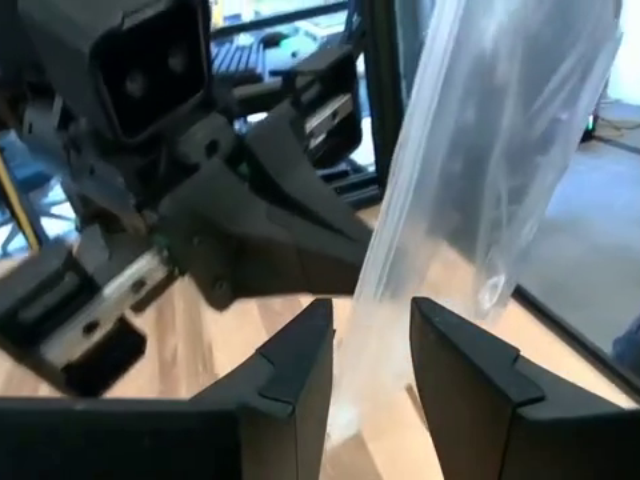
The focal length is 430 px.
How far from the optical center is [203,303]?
48.4 centimetres

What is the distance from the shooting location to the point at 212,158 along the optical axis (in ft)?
0.528

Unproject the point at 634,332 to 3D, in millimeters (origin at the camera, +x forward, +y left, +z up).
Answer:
(604, -445, -131)

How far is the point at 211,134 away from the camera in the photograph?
16.3 centimetres

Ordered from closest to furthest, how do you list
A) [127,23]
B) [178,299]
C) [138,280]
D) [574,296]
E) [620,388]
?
[127,23] < [138,280] < [620,388] < [178,299] < [574,296]

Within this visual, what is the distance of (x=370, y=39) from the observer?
499 mm

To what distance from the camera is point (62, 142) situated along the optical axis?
185 millimetres

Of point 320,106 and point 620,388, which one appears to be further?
point 620,388

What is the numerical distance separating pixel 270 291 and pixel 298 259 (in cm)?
2.5

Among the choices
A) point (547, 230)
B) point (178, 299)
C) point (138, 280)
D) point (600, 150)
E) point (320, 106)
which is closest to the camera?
point (138, 280)

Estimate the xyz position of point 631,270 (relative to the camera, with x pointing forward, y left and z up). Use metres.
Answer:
(1.452, -1.059, -0.102)

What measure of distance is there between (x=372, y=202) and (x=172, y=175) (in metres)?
0.466

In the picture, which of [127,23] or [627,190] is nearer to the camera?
[127,23]

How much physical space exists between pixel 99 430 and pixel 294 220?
12.2 cm

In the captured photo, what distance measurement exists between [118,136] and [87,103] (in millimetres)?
14

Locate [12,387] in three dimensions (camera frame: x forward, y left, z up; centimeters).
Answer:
(42.1, 30.5, -14.6)

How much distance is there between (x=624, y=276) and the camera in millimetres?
1432

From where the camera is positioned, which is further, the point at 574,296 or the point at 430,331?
the point at 574,296

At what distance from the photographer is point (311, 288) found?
154mm

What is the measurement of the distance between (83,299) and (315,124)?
0.124m

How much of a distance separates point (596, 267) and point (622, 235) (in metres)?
0.239

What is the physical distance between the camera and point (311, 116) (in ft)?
0.668

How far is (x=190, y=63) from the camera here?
155mm
